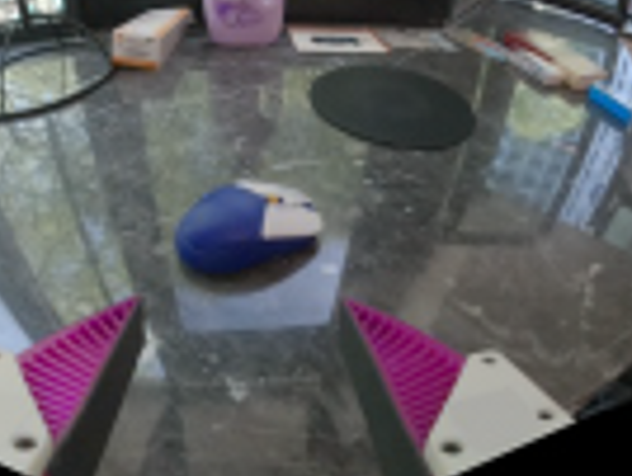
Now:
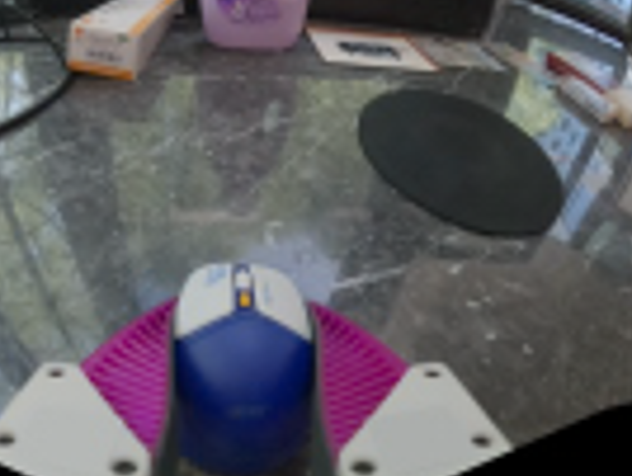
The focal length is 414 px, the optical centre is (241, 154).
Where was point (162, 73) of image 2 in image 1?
[179, 66]
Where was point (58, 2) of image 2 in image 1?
[100, 18]
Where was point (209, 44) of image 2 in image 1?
[213, 44]
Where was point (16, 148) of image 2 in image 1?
[75, 117]
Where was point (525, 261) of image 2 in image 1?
[421, 164]
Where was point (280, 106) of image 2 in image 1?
[263, 85]
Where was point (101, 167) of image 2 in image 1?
[137, 117]
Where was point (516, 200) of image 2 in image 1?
[425, 129]
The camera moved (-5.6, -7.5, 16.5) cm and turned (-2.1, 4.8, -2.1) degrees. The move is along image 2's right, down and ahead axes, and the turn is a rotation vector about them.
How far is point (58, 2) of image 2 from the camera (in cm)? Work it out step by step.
Match in image 1: (100, 18)
Lens distortion: too large to triangulate
Depth ≈ 51.9 cm
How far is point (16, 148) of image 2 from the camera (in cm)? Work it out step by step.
Match in image 1: (75, 117)
Lens distortion: too large to triangulate
Depth ≈ 30.4 cm
